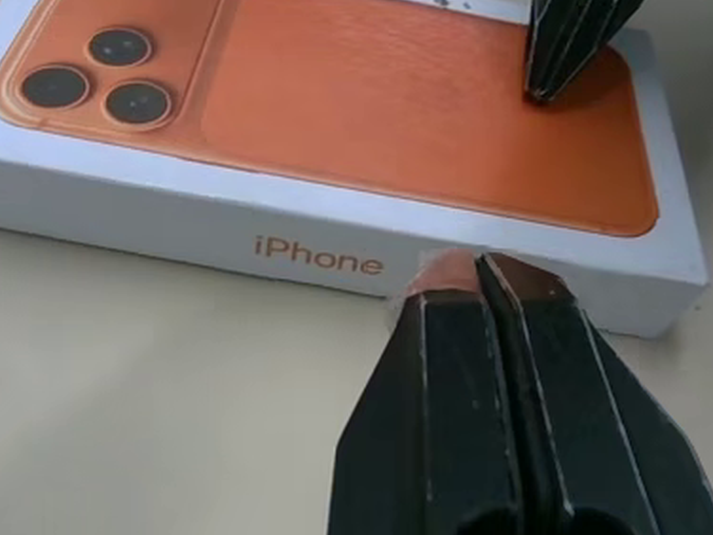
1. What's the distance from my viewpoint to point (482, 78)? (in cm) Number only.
19.4
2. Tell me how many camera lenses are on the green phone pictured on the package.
The phone pictured on the package is orange, not green, and it shows three large lenses.
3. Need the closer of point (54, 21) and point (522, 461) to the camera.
point (522, 461)
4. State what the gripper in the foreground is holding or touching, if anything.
Possibly a clear seal tab on the box's edge
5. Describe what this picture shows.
A white iPhone box with an orange phone pictured on its lid lies on a pale surface, with a black gripper in front of it and another black pointed tool tip over its top.
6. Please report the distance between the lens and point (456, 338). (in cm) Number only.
7.2
